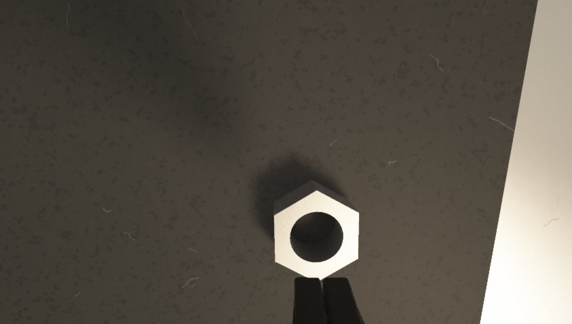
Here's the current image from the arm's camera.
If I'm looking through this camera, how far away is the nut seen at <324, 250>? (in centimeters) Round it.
about 17 centimeters
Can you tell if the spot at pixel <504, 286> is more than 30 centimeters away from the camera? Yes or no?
no
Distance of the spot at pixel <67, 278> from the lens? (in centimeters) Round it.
about 18 centimeters
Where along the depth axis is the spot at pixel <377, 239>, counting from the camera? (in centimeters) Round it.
about 18 centimeters
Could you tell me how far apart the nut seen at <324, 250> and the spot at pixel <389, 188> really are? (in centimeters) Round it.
about 5 centimeters
